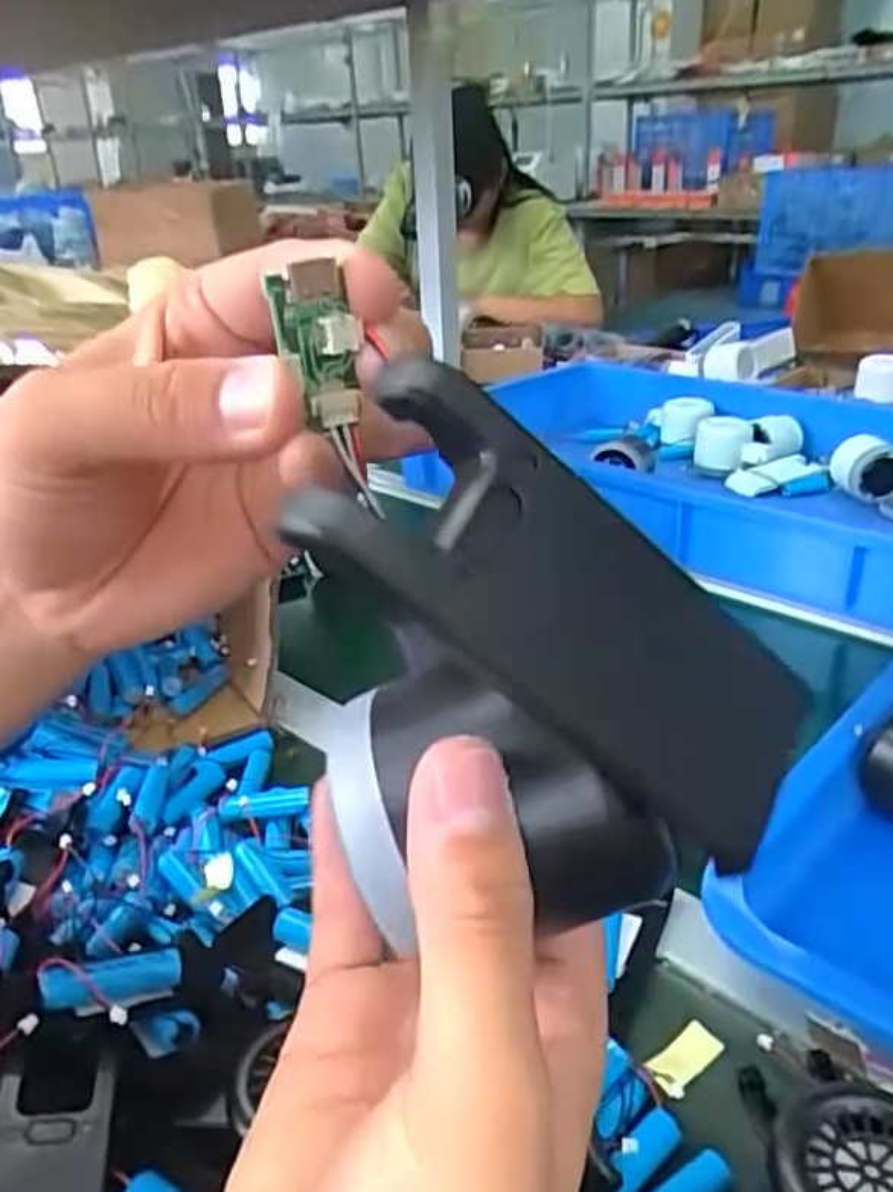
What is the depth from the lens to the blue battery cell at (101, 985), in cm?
33.1
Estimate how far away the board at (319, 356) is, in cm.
16.0
